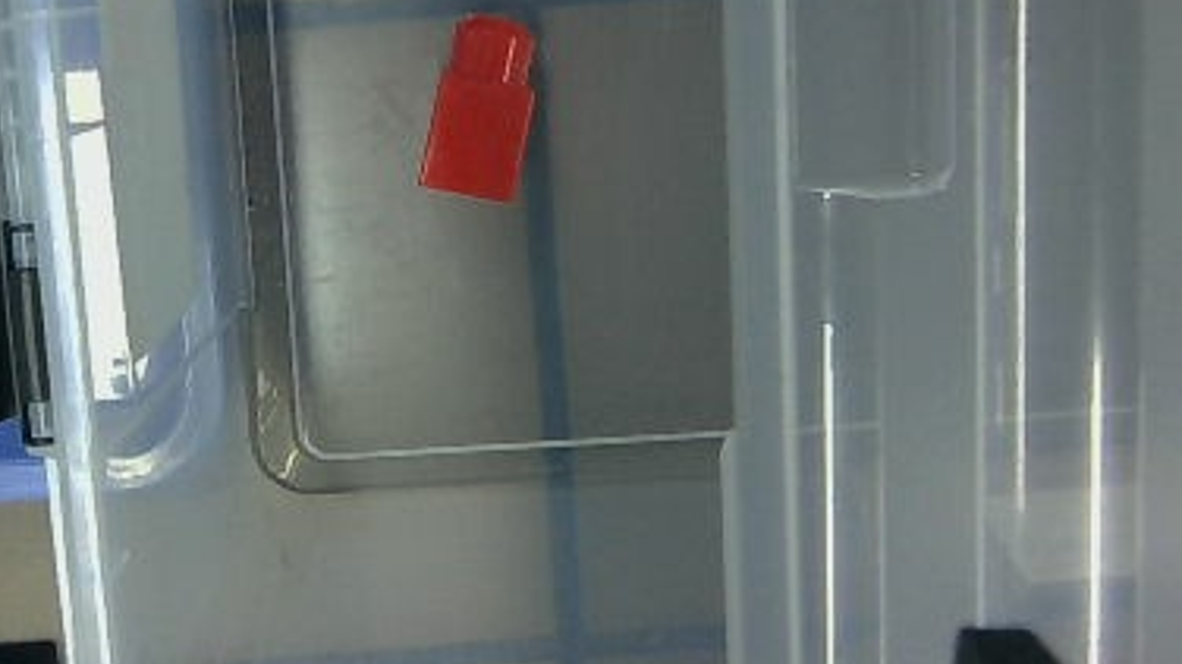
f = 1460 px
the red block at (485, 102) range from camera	0.47 metres
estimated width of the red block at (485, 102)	0.03 metres
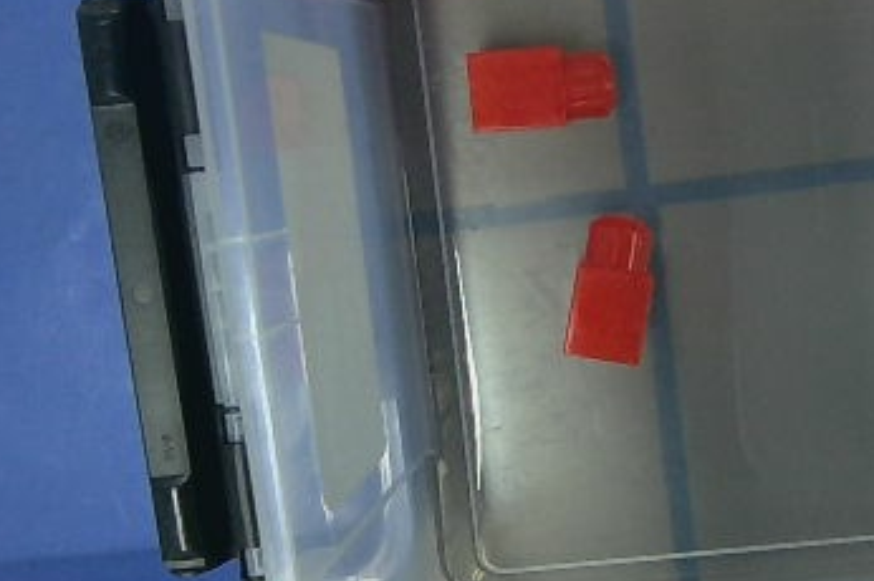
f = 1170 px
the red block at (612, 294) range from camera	0.47 metres
